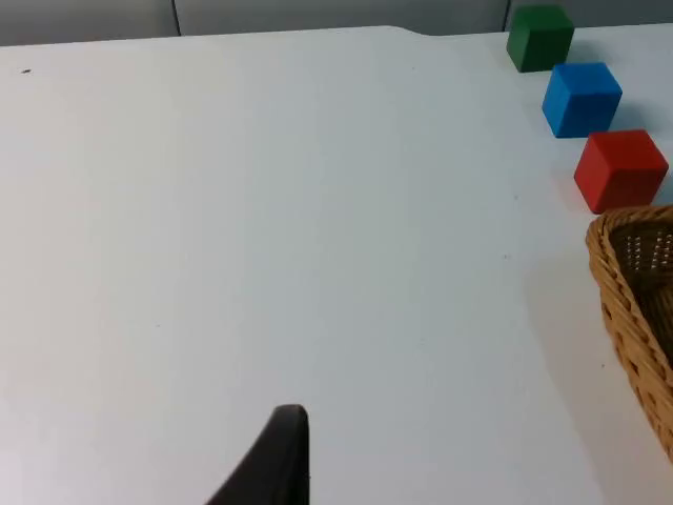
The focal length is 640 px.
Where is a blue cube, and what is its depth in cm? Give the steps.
Pixel: (582, 99)
Opposite edges: (544, 100), (619, 100)
Size in the image = 619 - 544 = 75 px
Real size ≈ 7.0 cm
Depth = focal length × real size / size in the image = 640 × 7.0 / 75 = 59.7 cm
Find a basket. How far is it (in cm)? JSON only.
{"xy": [631, 305], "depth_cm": 42.2}
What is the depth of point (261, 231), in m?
0.541
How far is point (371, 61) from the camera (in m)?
0.716
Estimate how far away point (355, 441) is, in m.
0.418
